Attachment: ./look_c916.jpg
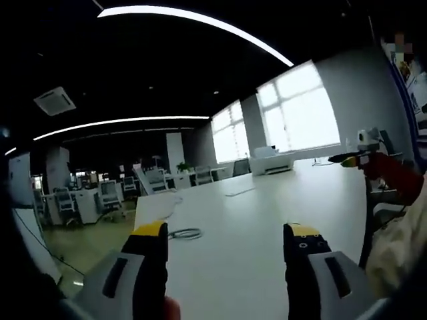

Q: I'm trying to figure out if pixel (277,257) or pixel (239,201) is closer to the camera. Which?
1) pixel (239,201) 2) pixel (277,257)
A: 2
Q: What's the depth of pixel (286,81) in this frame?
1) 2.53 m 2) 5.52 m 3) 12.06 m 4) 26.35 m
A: 1
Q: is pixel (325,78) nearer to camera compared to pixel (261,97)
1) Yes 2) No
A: 1
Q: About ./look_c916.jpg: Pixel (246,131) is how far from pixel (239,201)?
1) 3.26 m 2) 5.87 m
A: 1
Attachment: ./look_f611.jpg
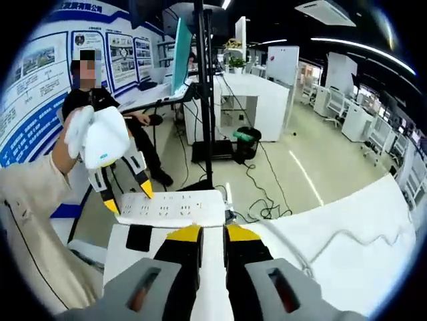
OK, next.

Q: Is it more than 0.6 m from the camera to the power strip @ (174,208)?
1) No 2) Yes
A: 1
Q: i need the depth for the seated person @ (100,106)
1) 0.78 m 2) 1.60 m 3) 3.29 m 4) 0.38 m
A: 1
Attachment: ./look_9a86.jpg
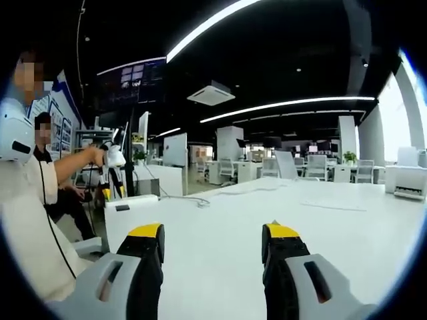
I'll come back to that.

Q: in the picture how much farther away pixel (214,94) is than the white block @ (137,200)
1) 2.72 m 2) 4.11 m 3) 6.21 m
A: 1
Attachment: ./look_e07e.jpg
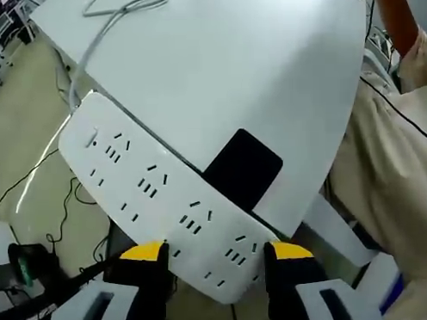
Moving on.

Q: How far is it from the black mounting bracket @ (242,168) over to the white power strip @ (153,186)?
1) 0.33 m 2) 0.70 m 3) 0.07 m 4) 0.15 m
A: 3
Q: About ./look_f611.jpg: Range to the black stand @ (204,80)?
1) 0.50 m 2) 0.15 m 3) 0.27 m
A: 1
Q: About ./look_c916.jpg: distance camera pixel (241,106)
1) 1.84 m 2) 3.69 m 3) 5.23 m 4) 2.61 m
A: 2
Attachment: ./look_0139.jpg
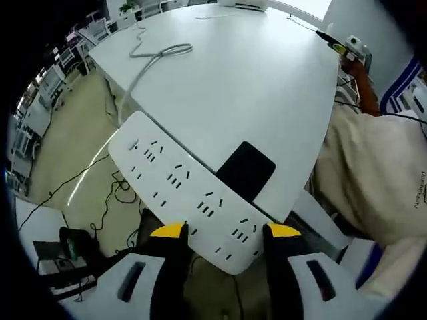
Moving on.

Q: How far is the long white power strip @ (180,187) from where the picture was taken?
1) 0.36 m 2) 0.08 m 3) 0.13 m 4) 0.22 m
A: 3
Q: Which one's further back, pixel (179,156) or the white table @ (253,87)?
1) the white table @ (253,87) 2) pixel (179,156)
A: 1
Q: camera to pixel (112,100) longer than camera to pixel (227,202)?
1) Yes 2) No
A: 1
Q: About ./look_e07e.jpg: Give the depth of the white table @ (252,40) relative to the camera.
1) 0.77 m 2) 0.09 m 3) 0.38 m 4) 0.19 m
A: 4
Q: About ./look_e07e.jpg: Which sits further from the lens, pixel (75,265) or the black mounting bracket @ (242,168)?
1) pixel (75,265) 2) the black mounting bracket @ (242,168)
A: 1
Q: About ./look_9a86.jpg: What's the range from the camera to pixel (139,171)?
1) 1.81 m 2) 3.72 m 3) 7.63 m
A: 1
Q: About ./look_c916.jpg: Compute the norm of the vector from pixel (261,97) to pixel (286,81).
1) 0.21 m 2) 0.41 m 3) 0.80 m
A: 3
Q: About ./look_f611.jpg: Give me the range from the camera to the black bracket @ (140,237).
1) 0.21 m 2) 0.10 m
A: 1
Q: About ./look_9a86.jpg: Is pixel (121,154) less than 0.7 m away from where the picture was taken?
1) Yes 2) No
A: 1
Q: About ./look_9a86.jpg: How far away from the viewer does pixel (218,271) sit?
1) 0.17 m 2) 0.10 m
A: 1
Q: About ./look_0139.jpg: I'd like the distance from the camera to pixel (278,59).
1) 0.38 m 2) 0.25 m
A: 2
